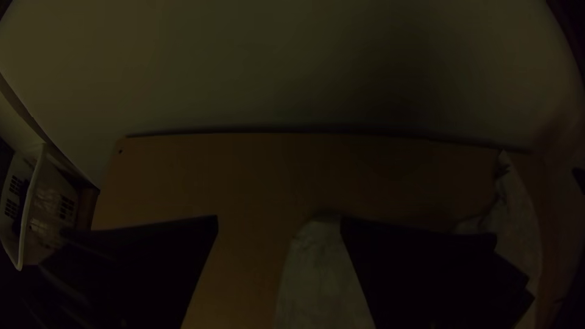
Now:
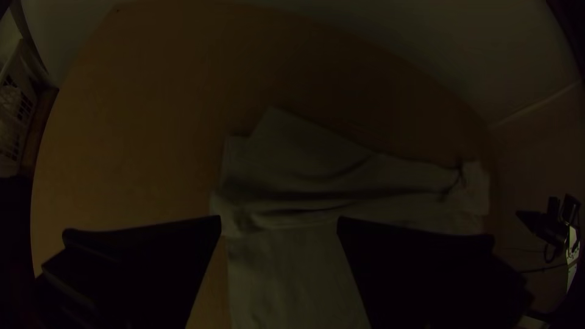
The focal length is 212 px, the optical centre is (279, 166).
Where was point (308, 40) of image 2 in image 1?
[343, 180]
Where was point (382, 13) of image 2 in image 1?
[431, 97]
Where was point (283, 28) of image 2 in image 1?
[309, 168]
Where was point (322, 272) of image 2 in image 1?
out of view
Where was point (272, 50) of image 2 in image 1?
[298, 216]
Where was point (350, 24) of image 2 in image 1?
[394, 120]
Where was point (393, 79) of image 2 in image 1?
[450, 191]
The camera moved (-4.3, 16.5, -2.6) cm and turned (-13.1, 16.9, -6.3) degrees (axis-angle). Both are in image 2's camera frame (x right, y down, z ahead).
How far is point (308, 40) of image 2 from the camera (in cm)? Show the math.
In image 1: (343, 180)
Lens distortion: too large to triangulate
Depth ≈ 29.4 cm
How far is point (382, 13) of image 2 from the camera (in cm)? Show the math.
In image 1: (431, 97)
Lens distortion: too large to triangulate
Depth ≈ 29.6 cm
